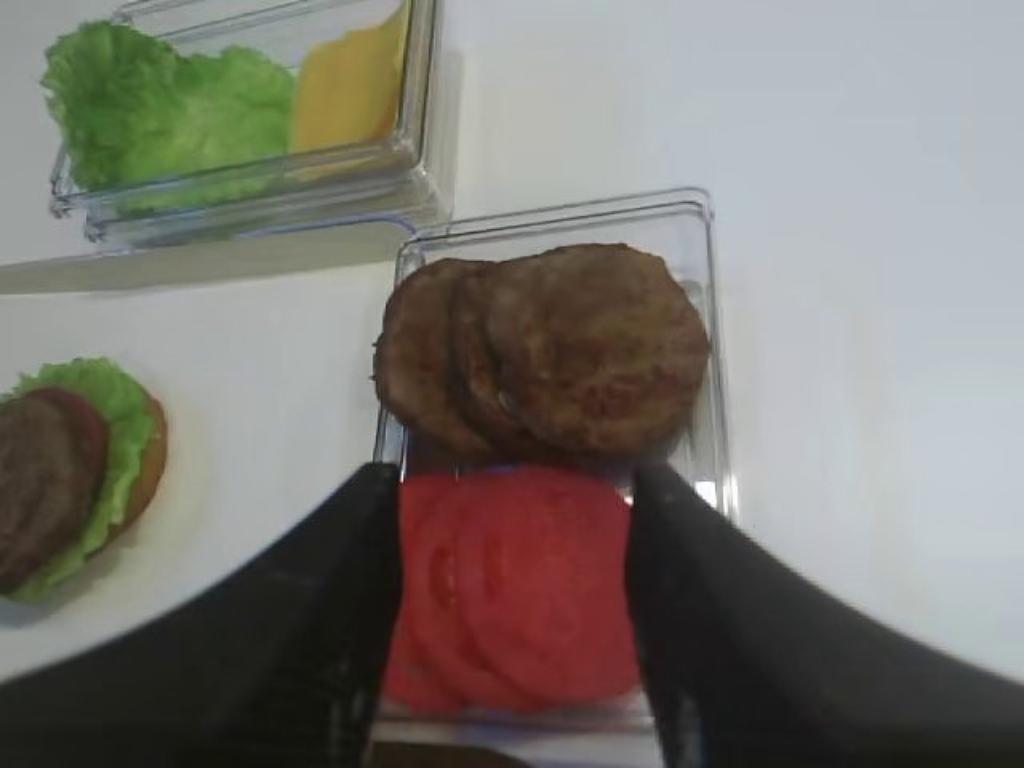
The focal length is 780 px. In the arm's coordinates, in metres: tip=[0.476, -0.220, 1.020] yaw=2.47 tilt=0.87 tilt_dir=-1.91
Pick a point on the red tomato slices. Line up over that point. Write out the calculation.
Red tomato slices: pixel (520, 584)
Where the gripper would land: (696, 636)
Gap right in the picture ≈ -0.053 m
Gap up in the picture ≈ 0.014 m
Picture right, in the arm's axes = (cos(yaw), sin(yaw)) = (cos(2.47), sin(2.47)) = (-0.783, 0.622)
Picture up, in the arm's axes = (-sin(yaw), cos(yaw)) = (-0.622, -0.783)
Move = gap right × picture right + gap up × picture up = -0.053 × (-0.783, 0.622) + 0.014 × (-0.622, -0.783) = (0.033, -0.044) m
New position = tip + move = (0.476, -0.220) + (0.033, -0.044) = (0.509, -0.264) m
Distance to move = √(0.033² + (-0.044)²) = 0.055 m
Lined up already (within 0.02 m)? 0.055 ≥ 0.02, so no
